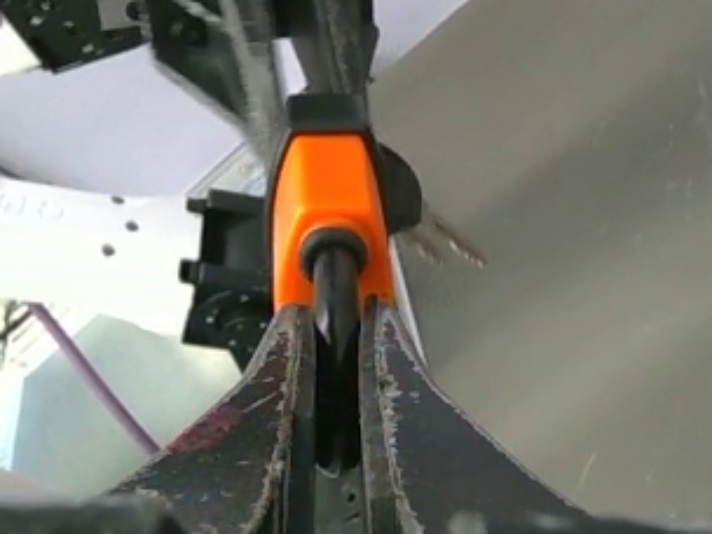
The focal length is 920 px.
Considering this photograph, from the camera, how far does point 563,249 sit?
52.8 cm

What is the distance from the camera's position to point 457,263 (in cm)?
58.5

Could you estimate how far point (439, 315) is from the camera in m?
0.577

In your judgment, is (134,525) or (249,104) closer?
(134,525)

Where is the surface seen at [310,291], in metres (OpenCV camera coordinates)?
(-0.007, 0.004, 0.145)

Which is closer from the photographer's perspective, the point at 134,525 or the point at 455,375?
the point at 134,525

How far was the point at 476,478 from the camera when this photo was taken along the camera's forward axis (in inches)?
3.23

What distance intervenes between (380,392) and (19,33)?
0.291 m

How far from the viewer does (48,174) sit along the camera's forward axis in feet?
2.761

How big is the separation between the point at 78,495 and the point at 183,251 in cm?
37.5

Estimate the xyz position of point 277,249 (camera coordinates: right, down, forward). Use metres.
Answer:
(-0.013, -0.003, 0.151)

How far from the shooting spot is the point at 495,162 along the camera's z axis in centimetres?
60.1

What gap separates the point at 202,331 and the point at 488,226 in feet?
0.636

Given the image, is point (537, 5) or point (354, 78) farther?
point (537, 5)

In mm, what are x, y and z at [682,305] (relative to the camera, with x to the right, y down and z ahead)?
(163, 19, 457)

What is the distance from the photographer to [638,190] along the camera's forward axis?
1.665 feet

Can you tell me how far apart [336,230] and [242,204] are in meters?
0.379

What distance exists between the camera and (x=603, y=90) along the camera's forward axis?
56.0cm

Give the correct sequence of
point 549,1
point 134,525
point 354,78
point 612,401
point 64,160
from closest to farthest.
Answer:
point 134,525
point 354,78
point 612,401
point 549,1
point 64,160

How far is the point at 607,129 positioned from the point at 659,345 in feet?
0.488

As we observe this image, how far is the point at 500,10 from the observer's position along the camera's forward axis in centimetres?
67.0

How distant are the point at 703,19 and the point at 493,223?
17.5 centimetres

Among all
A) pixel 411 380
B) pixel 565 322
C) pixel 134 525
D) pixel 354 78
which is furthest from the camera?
pixel 565 322
